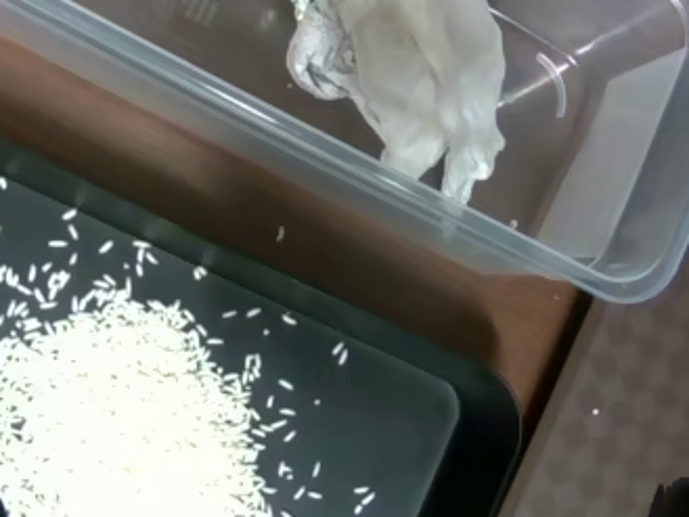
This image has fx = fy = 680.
Q1. Please report the distance between the lens and the spot at column 564, row 459. [mm]
A1. 310

Q2. whats closer to the camera the spot at column 537, row 82 or the spot at column 42, row 465
A2. spot at column 42, row 465

Q3. Which has the lower depth value, the spot at column 212, row 162 or the spot at column 673, row 162?
A3. spot at column 673, row 162

Q4. does the camera sit more than 200 mm from the spot at column 654, row 440
A4. Yes.

Q5. how far apart the spot at column 212, row 162 and the spot at column 42, row 465
[mm]
A5. 141

Q6. Depth reading at the spot at column 560, row 241 in mm?
A6. 287

